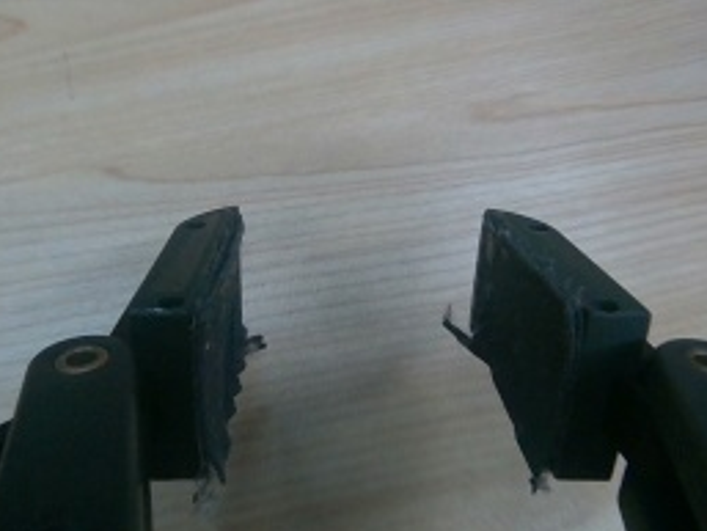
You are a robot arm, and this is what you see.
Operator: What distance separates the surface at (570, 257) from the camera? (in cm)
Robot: Around 8.8 centimetres
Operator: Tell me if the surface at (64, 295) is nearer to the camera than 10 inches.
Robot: Yes
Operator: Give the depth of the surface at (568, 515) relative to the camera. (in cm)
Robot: Around 11.6 centimetres
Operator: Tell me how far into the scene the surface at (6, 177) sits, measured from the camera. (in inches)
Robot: Around 5.0 inches
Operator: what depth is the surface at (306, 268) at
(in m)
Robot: Around 0.128 metres
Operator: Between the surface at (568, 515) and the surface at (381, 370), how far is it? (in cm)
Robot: Around 4.3 centimetres
